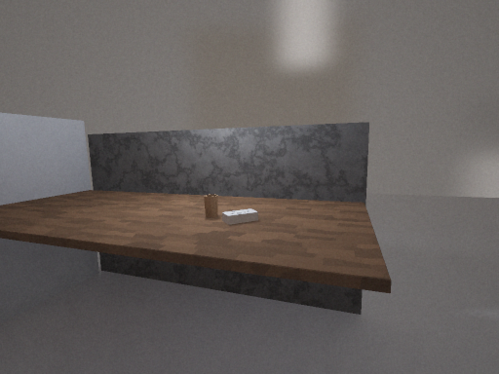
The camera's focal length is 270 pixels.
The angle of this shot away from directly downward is 82°.
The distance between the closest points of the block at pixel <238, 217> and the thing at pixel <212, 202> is 6.2 cm.
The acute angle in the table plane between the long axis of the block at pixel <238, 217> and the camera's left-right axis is 26°.
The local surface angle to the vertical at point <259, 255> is 90°.
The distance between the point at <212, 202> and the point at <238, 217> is 13.7 cm.
